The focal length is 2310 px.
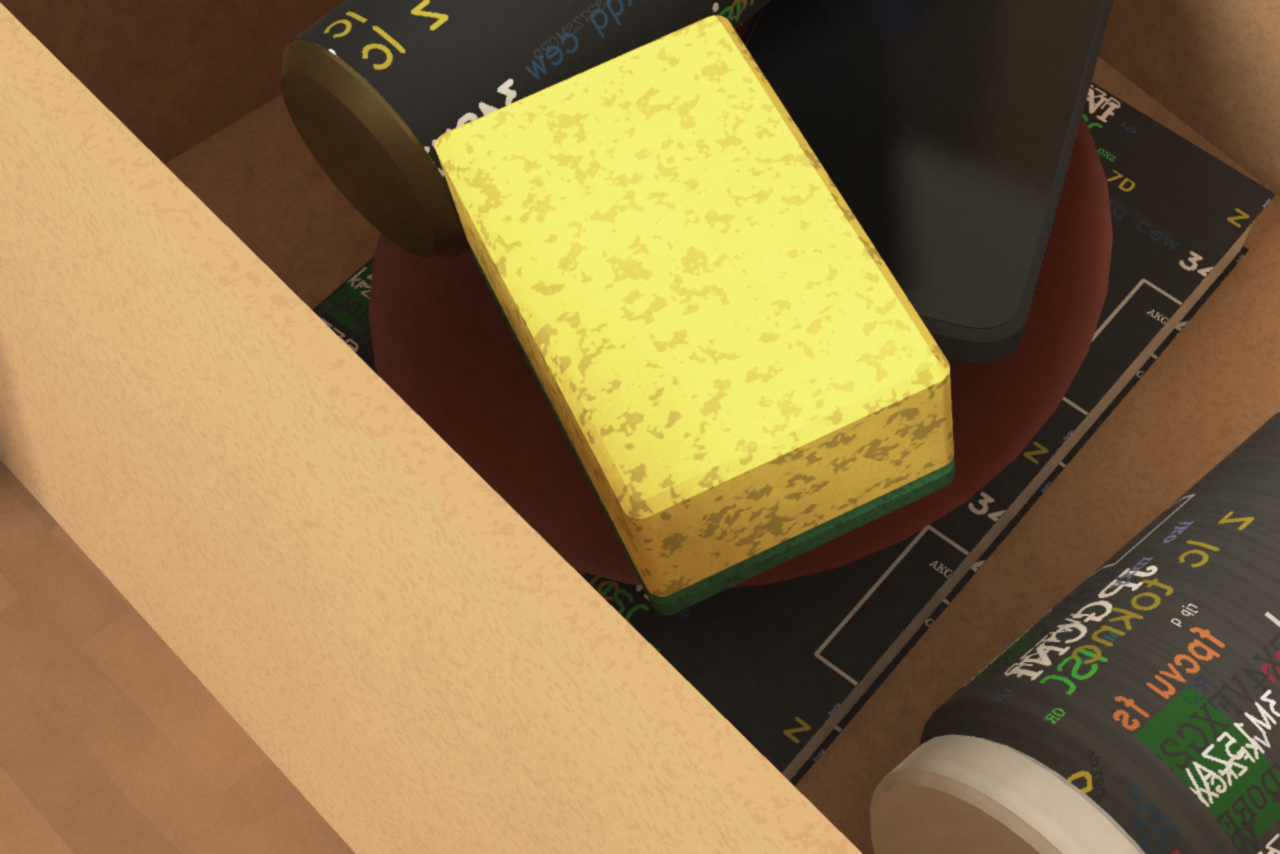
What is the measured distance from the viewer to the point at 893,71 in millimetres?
485

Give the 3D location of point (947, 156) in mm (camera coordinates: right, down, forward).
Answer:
(62, -54, 464)

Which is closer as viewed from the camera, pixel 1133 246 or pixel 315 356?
pixel 315 356

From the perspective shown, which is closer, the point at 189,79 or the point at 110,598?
the point at 110,598

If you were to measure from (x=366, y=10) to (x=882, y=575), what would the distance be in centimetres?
16.3

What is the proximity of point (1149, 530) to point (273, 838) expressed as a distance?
0.627ft

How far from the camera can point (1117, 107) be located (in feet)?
1.90

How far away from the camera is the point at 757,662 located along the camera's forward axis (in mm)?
483

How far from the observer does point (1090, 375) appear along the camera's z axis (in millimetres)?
531

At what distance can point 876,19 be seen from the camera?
0.50m

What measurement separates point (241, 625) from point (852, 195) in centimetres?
14.6

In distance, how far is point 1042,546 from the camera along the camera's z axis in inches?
20.93

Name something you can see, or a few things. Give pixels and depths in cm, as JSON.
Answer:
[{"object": "sponge", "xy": [701, 312], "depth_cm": 38.2}]

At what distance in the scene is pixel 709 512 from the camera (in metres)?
0.37

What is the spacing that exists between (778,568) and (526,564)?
0.474 feet

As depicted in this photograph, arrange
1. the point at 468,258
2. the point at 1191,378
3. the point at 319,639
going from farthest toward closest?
the point at 1191,378 → the point at 468,258 → the point at 319,639

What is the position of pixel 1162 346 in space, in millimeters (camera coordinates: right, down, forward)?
(128, -20, 565)

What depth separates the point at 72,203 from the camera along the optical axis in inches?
15.01
